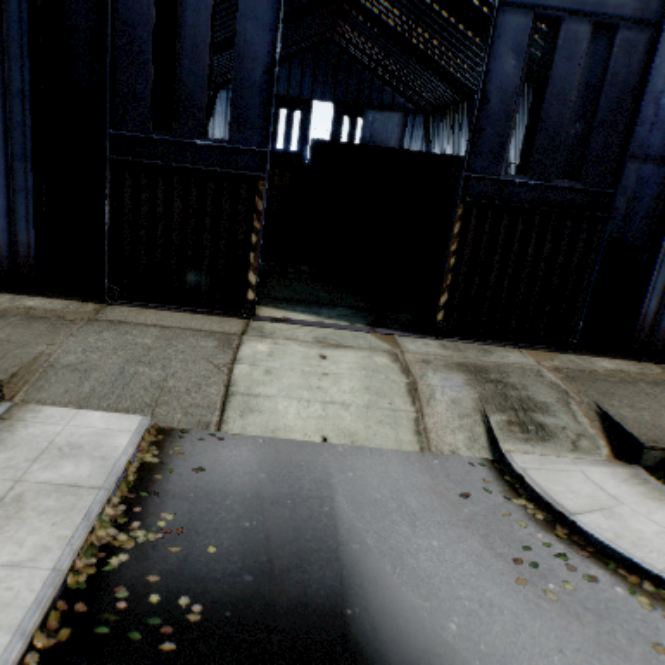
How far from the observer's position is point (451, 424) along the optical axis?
509 inches

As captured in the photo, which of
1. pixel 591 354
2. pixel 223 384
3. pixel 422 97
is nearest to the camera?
pixel 223 384

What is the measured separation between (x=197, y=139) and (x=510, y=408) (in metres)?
11.1

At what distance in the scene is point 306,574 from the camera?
8.10m

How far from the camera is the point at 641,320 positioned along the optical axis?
18180mm

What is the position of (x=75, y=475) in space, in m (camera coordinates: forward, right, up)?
(9.17, -4.38, -2.44)

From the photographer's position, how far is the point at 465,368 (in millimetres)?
15420

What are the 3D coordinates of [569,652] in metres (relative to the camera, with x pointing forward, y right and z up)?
(7.50, 3.09, -4.21)

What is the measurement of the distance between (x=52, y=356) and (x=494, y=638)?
35.3ft

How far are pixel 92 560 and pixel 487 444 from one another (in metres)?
8.42

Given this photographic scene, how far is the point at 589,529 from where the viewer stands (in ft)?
32.4

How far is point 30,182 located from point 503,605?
1599cm

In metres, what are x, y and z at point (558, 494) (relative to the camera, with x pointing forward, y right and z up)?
(10.82, 4.27, -3.10)

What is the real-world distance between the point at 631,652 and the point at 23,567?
322 inches

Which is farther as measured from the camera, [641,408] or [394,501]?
[641,408]

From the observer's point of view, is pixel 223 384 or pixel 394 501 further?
pixel 223 384

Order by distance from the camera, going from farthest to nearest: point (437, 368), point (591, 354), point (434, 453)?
point (591, 354)
point (437, 368)
point (434, 453)

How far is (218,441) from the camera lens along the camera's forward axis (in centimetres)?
1129

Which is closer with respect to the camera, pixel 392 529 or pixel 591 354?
pixel 392 529

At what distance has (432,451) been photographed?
12122 millimetres

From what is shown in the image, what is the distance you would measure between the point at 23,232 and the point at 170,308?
490 centimetres

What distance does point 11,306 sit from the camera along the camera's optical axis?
15311 mm

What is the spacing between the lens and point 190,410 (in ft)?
39.5
